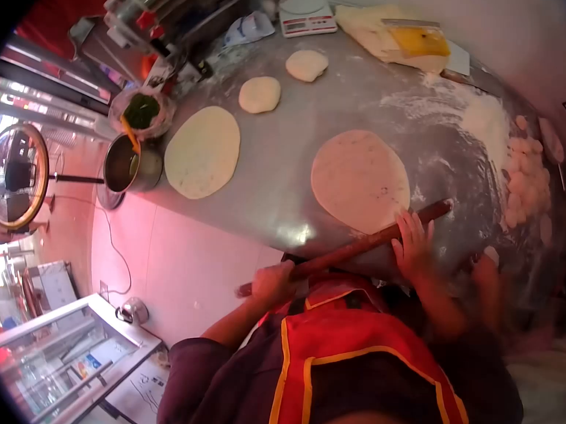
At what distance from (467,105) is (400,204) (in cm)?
39.9

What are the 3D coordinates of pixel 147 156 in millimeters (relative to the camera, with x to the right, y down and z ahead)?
(-359, -144, 502)

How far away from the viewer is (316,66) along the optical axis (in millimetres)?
465

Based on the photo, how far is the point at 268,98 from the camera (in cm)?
48.5

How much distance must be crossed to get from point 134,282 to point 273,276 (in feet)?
5.146

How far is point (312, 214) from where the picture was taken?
506mm

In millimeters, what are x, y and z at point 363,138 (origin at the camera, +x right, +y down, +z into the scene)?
(182, -170, 474)

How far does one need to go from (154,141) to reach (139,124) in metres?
0.107

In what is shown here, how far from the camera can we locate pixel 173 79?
0.530m

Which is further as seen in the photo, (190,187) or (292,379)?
(190,187)

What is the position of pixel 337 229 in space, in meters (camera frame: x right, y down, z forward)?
(0.122, 0.039, 0.500)

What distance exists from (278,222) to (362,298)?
0.256 meters

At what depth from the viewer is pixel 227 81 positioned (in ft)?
1.706

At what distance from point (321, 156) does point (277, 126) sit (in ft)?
0.417

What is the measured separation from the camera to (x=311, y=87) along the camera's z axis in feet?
1.616

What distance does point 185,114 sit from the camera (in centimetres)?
53.3

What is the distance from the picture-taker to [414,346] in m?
0.205

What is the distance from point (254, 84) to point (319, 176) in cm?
28.2

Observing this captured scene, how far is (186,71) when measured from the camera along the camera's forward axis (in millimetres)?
466
